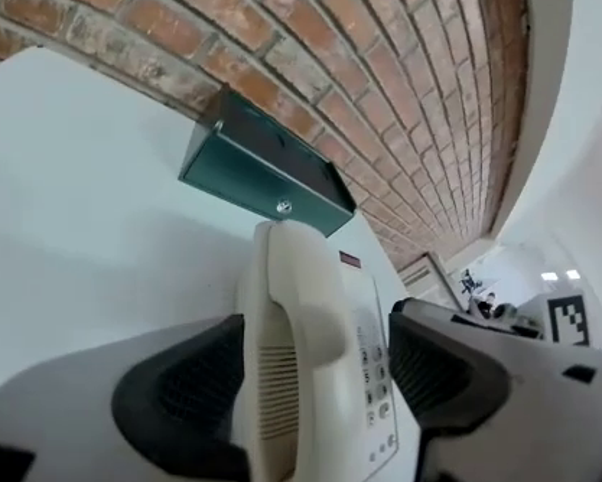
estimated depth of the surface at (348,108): 35.4 cm
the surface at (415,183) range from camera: 65.5 cm
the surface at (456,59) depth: 29.7 cm
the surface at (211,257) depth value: 19.1 cm
